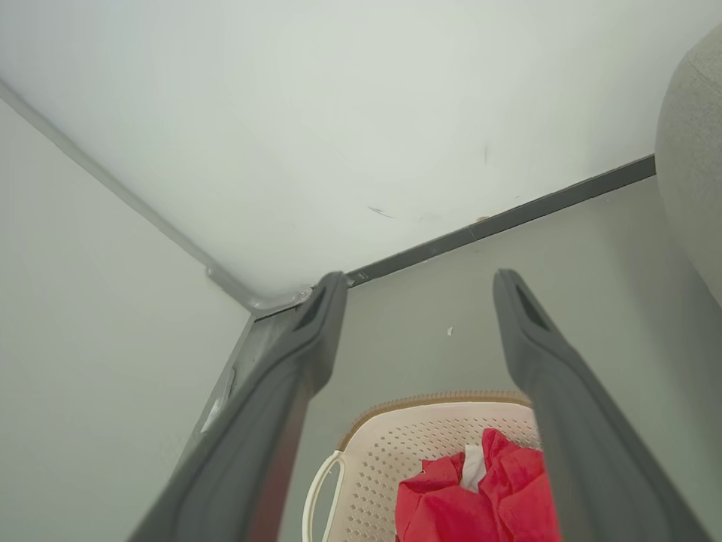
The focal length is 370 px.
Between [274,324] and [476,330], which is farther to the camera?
[274,324]

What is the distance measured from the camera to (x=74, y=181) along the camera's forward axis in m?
0.884

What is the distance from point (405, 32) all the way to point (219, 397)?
0.879 m

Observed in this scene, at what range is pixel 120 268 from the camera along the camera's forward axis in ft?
2.911

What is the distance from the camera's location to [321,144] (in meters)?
0.757

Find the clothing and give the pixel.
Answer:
(471, 482)

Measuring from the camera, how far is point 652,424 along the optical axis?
1.368 ft

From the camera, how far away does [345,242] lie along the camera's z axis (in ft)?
3.003

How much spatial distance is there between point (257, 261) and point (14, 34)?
24.13 inches

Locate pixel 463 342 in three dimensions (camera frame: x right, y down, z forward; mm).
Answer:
(208, 143, 708)

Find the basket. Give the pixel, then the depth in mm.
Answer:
(383, 452), 515 mm

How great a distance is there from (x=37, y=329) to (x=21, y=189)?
291 millimetres

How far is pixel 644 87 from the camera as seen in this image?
573 millimetres

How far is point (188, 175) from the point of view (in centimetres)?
86.6

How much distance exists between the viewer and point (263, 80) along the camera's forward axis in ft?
2.293

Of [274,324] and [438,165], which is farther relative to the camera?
[274,324]

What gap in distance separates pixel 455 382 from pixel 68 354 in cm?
75.0

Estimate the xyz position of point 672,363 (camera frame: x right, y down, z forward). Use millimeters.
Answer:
(435, 127, 449)

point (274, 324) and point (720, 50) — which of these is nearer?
point (720, 50)
